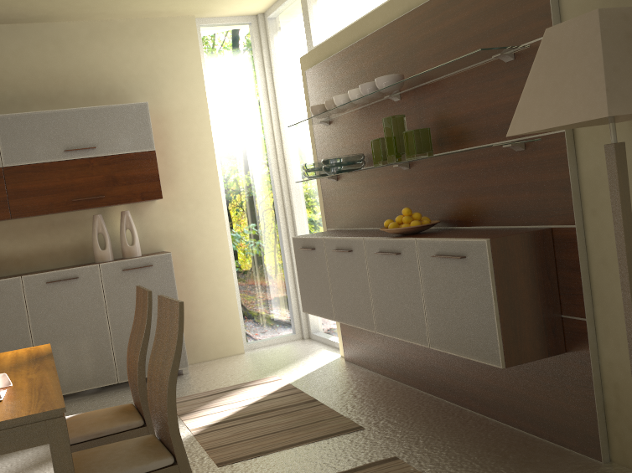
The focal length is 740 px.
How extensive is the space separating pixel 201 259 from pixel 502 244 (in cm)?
372

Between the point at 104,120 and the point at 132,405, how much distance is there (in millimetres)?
3043

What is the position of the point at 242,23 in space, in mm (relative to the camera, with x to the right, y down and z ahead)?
(-662, -1925, 6718)

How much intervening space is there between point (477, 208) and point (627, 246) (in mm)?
1318

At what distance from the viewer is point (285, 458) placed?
12.5 ft

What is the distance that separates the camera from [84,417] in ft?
10.8

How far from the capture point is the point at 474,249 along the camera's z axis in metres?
3.29

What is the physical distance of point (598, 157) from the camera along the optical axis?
305cm

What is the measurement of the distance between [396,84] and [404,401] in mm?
1907

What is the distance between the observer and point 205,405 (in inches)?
198

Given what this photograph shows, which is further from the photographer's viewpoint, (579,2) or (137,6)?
(137,6)

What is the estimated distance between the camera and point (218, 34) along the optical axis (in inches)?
261

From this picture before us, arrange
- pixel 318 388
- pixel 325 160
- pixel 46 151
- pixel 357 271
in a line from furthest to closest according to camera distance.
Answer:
1. pixel 46 151
2. pixel 318 388
3. pixel 325 160
4. pixel 357 271

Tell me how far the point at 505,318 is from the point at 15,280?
3902mm

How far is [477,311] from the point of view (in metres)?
3.34

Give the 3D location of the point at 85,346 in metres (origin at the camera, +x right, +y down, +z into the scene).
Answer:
(-1.80, 0.86, 5.79)

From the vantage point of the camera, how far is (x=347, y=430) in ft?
13.5

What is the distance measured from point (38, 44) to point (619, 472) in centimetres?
518

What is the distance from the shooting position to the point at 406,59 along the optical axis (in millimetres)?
4249

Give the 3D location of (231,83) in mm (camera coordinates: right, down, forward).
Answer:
(-757, -1377, 6685)

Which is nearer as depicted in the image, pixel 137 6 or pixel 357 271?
pixel 357 271

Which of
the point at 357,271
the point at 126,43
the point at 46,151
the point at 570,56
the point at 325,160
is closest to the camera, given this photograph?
the point at 570,56
